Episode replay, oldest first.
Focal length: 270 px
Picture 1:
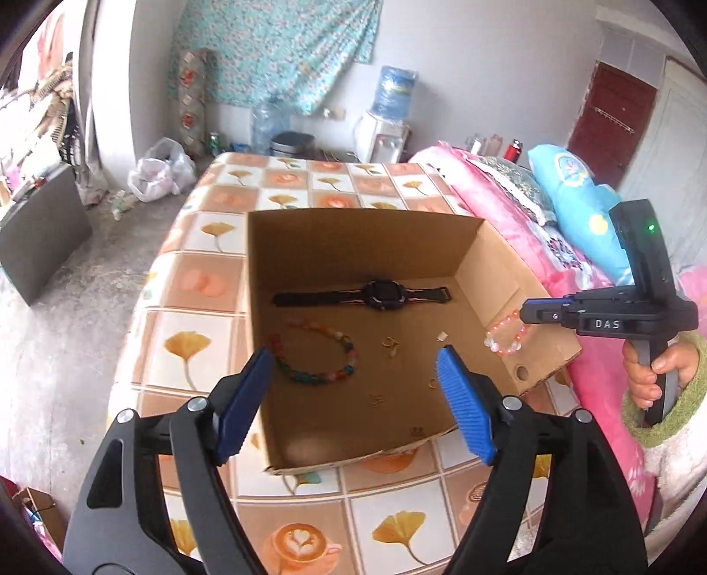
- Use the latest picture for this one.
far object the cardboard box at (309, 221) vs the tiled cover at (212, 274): the tiled cover
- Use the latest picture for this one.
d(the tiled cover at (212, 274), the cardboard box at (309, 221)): 6.0 in
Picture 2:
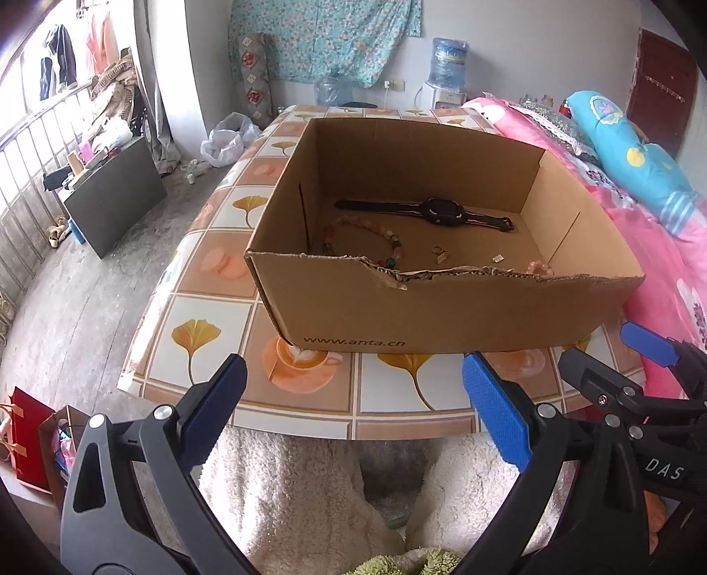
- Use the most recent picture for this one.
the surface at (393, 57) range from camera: 57.4 in
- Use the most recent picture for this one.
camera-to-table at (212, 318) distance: 9.2 in
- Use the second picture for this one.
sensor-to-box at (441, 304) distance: 6.0 in
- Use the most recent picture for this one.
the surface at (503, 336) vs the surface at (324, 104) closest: the surface at (503, 336)
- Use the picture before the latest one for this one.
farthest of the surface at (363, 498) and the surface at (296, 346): the surface at (296, 346)
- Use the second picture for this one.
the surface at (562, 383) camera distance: 7.5 in
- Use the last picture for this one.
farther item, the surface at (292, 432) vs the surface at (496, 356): the surface at (496, 356)
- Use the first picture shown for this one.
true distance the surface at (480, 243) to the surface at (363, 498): 13.2 in
